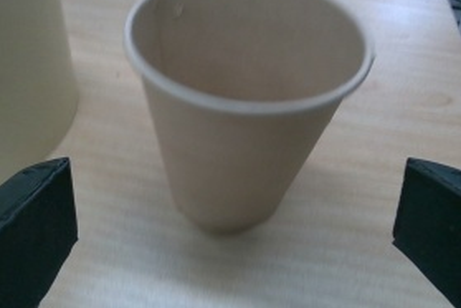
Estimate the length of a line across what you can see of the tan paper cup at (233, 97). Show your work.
Actual size ≈ 7.2 cm
Endpoints: (154, 123), (371, 53)
Apparent size = √((371 − 154)² + (123 − 53)²) = 228 px
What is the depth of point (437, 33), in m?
0.261
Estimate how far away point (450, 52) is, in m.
0.246
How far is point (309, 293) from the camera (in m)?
0.140
